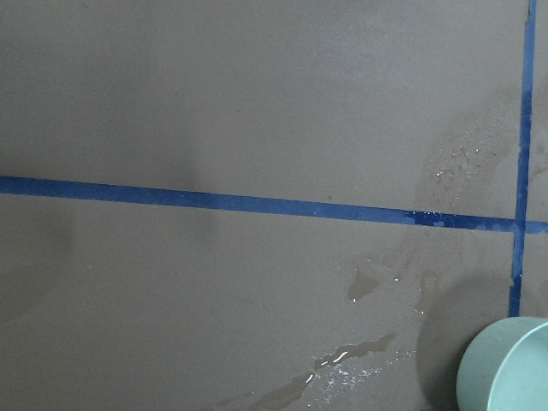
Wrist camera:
**Question:** Which is further off, the spot at pixel (173, 71) or the spot at pixel (533, 272)?
**Answer:** The spot at pixel (533, 272)

**Question:** What's the camera's distance to the spot at pixel (372, 381), in cm?
**Answer:** 27.8cm

**Question:** How far from the camera would you say the spot at pixel (416, 210) is, in cm?
**Answer:** 28.4cm

**Question:** how far away is the spot at pixel (474, 377) from the camera in this shot
(Unit: cm)
**Answer:** 27.0cm

